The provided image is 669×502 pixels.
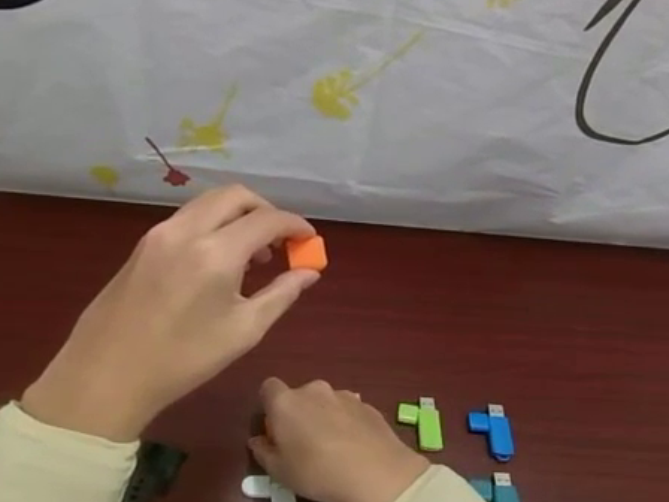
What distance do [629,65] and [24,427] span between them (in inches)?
20.13

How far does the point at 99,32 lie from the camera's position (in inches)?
21.09

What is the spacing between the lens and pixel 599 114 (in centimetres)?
60.3

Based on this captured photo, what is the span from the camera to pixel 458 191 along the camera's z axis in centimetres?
67.5

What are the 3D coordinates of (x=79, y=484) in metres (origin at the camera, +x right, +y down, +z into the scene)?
(-0.107, 0.109, 0.290)

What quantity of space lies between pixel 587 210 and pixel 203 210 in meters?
0.457

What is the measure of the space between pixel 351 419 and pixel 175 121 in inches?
12.93

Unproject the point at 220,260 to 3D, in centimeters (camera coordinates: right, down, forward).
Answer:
(-5.0, 0.5, 31.2)

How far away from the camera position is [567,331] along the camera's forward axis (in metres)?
0.638

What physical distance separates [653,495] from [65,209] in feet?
1.901

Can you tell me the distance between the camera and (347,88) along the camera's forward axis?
0.589 metres

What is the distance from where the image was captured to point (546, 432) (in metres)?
0.547

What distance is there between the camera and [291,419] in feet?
1.413

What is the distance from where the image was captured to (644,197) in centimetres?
67.0

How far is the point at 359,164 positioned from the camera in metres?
0.644

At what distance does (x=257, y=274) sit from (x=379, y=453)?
135mm

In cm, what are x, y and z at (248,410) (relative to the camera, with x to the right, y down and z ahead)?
(-6.5, 13.3, 52.5)
